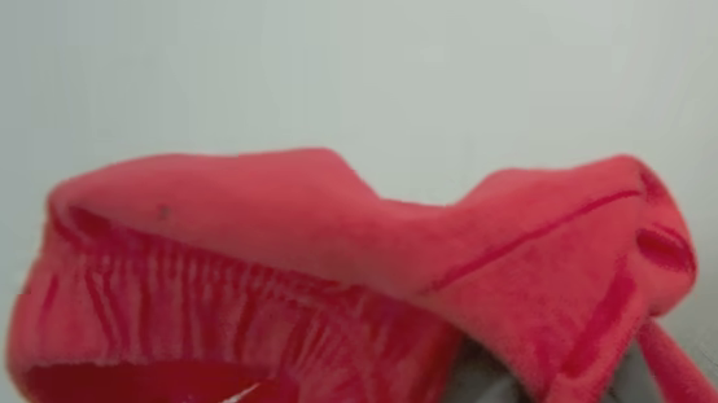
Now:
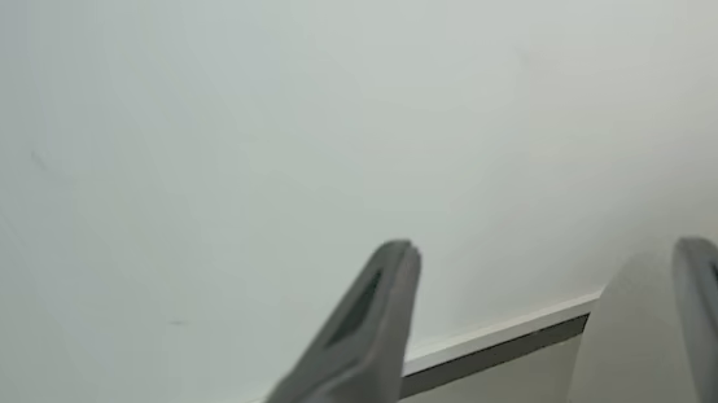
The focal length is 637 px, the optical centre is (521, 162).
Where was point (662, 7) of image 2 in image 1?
[666, 102]
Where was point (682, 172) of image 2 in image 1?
[713, 243]
